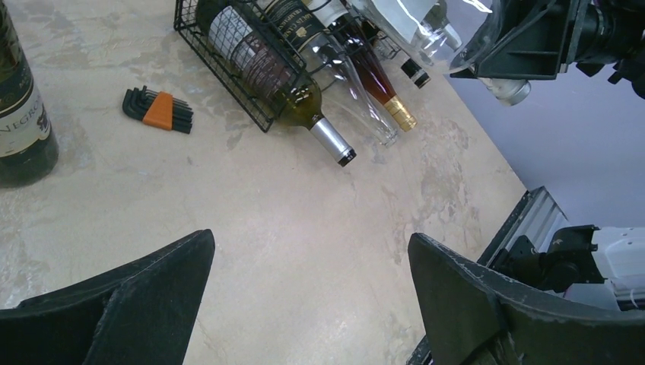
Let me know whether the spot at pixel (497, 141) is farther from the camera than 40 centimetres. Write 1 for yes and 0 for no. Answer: 1
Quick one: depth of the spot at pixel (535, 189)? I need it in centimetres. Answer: 78.8 centimetres.
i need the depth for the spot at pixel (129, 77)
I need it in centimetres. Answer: 40.4 centimetres.
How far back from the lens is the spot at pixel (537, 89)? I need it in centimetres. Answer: 70.8 centimetres.
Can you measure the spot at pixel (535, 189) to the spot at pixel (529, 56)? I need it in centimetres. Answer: 57.5 centimetres.
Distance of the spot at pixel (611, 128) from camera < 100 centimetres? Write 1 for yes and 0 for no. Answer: 1
